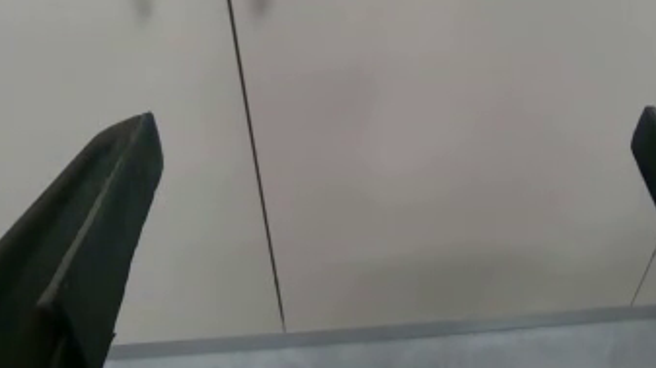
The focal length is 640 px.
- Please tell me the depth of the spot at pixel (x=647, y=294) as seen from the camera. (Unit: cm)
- 72.8 cm
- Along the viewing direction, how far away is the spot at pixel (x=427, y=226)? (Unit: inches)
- 24.7 in
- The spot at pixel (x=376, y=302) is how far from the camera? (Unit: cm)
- 70.8 cm
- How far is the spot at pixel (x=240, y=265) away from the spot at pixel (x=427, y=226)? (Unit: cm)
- 19.3 cm
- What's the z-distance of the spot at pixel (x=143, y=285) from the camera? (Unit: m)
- 0.676 m
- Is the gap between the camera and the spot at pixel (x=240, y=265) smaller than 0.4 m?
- No
